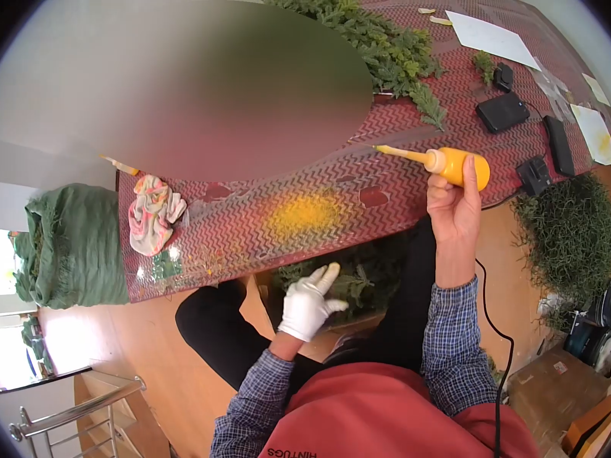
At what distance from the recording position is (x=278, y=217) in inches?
18.41

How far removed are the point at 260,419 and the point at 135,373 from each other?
156.4 cm

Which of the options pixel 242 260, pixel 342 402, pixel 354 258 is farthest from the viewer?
pixel 354 258

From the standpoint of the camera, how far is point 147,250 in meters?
0.56

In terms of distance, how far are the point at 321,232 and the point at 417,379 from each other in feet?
1.13

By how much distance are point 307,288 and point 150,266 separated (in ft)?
1.57

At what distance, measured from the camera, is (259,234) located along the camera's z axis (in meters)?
0.47

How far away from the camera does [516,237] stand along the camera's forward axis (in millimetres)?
631

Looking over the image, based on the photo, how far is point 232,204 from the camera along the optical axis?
0.50m

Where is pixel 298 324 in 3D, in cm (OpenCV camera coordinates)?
(-1.2, 16.0, 37.0)

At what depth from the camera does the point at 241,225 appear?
1.600 feet

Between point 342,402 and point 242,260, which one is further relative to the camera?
point 242,260

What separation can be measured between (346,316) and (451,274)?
15.62 inches

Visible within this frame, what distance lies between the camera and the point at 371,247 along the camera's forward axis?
1.909 feet

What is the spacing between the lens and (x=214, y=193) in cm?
51.5

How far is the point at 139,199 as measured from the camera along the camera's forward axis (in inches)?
19.55

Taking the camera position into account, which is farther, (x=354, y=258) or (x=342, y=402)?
(x=354, y=258)

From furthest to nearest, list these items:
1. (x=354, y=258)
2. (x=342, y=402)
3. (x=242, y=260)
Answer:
(x=354, y=258) → (x=242, y=260) → (x=342, y=402)

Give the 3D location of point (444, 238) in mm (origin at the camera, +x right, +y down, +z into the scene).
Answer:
(176, 10, 260)

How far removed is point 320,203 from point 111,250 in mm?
943

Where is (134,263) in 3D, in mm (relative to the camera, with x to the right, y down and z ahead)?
(-538, 97, 587)

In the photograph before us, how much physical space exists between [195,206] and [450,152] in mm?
534
